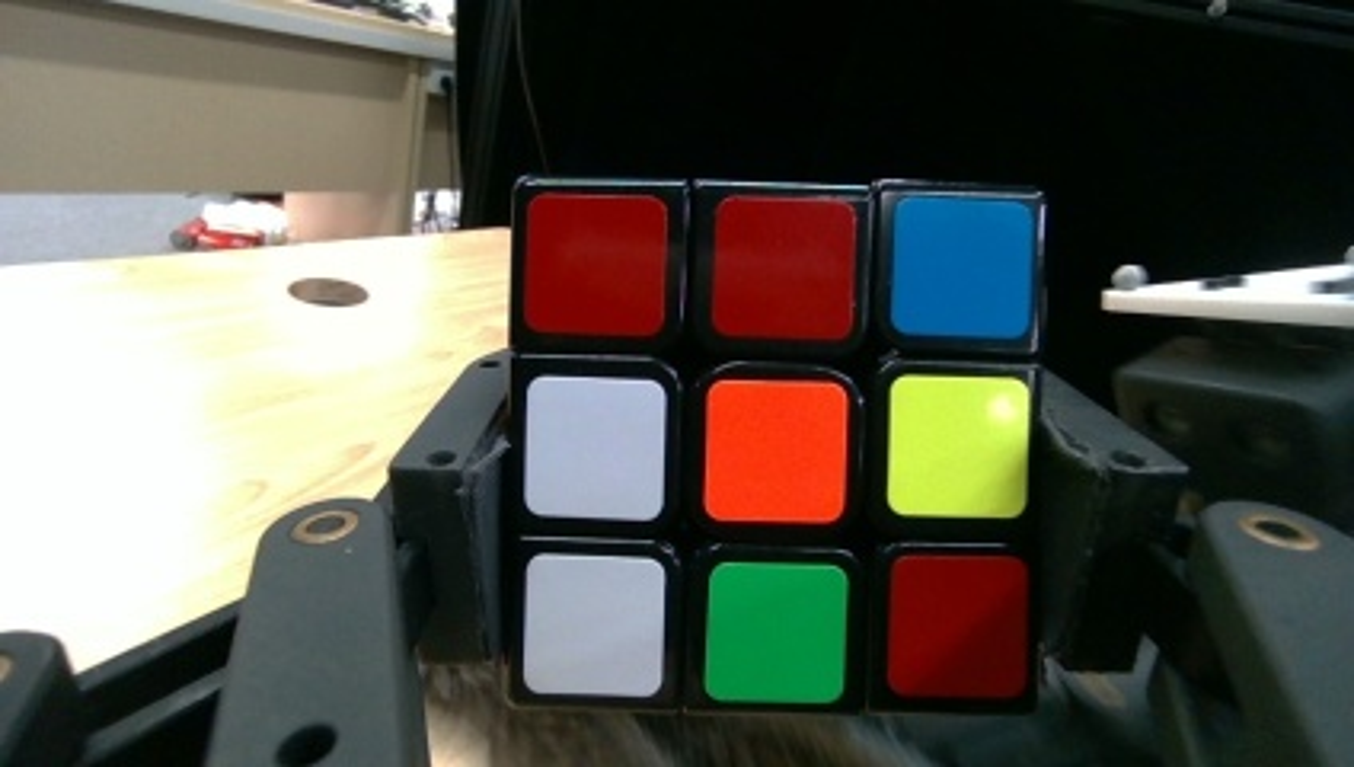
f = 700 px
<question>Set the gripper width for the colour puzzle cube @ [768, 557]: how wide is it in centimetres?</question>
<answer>6.3 centimetres.</answer>
